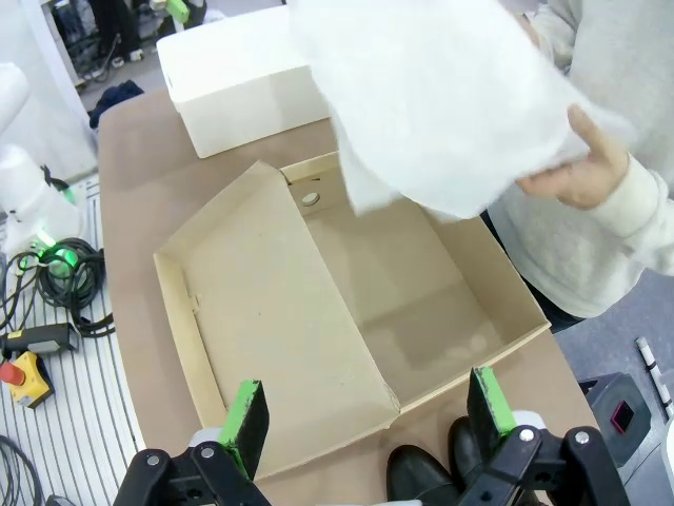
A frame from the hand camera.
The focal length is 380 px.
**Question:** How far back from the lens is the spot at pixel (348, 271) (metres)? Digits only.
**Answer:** 0.553

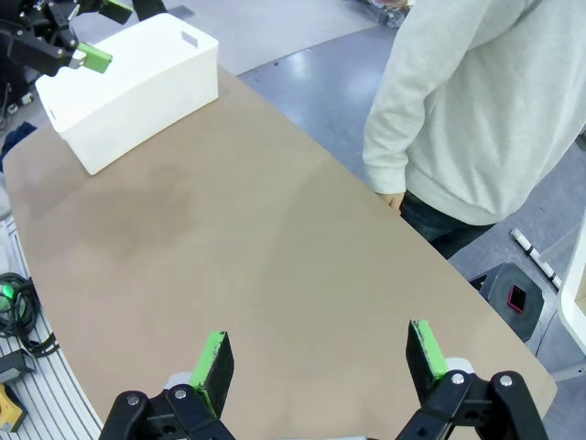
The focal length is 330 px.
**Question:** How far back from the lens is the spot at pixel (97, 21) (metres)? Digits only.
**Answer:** 2.483

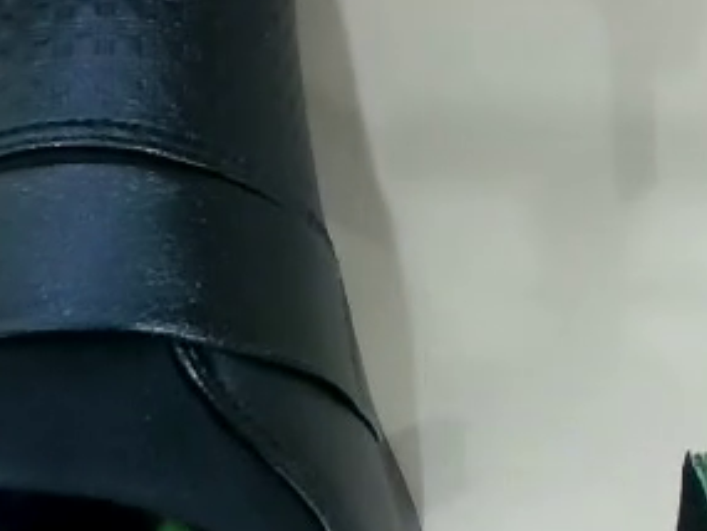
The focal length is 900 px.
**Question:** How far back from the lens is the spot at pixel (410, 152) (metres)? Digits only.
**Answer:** 0.186

